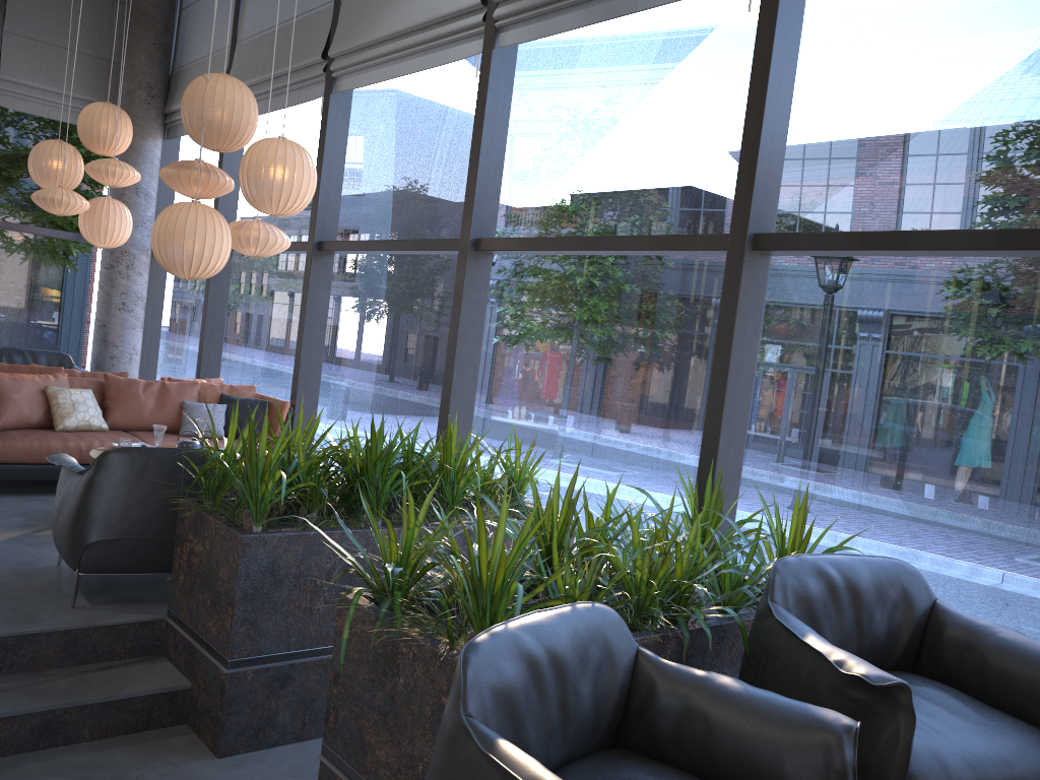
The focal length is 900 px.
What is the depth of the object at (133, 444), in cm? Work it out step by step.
Edges: (110, 446), (156, 445)
Physical size: about 30.0 cm
Size in the image = sqrt((156 - 110)^2 + (446 - 445)^2) = 46 px
Depth = focal length * physical size / size in the image = 900 * 30.0 / 46 = 587.0 cm
